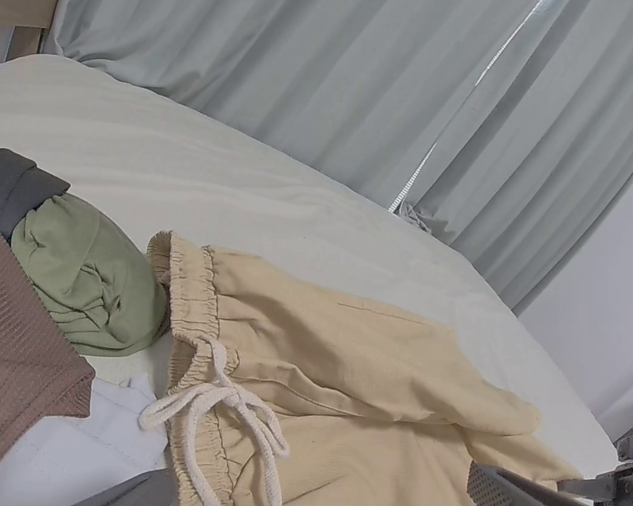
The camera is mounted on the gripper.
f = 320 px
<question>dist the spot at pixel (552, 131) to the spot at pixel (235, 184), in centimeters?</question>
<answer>157.0 cm</answer>
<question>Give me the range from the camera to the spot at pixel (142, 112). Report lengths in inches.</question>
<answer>25.6 in</answer>
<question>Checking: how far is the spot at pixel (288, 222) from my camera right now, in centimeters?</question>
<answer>52.7 cm</answer>
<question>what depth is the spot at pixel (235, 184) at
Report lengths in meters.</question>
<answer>0.546 m</answer>
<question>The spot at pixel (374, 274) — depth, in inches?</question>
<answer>21.8 in</answer>
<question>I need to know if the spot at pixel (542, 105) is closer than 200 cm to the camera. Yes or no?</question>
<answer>yes</answer>
